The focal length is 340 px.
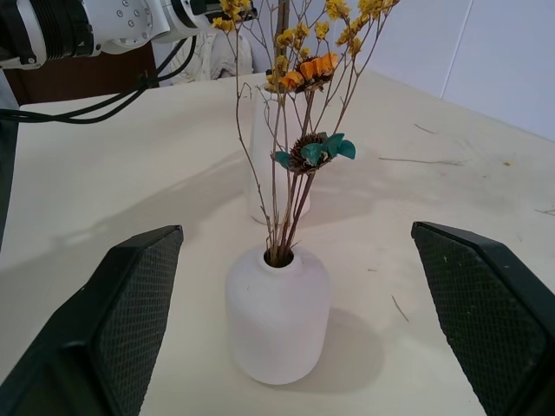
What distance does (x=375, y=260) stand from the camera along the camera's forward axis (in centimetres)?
34.6

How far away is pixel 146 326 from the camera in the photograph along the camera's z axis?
0.243 feet

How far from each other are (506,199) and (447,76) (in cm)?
38.4

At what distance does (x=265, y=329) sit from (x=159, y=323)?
136 mm

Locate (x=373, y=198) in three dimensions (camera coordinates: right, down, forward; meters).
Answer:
(0.129, -0.012, 0.432)

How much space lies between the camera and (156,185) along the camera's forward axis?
450mm

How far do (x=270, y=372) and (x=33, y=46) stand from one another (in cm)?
31.8

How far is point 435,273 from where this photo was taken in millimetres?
89

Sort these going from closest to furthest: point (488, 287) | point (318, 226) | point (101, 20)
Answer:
1. point (488, 287)
2. point (101, 20)
3. point (318, 226)

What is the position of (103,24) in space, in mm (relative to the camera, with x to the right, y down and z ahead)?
(-154, -168, 309)

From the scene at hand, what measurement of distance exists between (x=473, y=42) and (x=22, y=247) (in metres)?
0.80

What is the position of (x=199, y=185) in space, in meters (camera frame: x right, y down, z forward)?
(-0.095, -0.029, 0.452)

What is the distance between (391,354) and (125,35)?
37.3 centimetres

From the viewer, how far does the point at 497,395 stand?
0.07 metres

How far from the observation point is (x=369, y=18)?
0.607 ft

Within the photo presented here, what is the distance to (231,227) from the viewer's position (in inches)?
15.14

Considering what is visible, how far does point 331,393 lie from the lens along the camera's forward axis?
24.2cm

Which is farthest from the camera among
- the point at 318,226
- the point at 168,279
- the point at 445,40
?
the point at 445,40

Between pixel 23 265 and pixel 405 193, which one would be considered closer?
pixel 23 265

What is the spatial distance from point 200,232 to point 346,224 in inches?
6.48

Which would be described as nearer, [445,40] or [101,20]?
[101,20]

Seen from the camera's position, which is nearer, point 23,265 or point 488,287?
point 488,287

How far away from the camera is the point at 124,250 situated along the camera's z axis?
7.6cm
